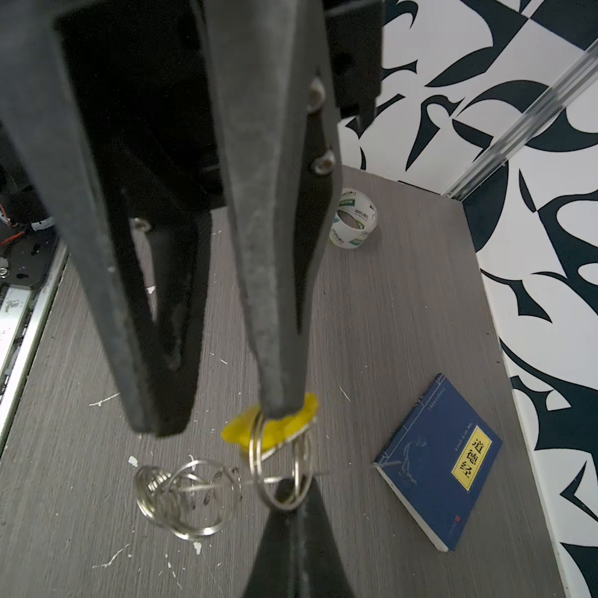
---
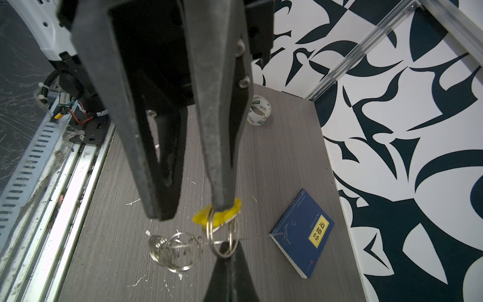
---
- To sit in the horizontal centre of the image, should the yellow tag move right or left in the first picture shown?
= left
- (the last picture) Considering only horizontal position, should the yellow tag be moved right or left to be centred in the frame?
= left
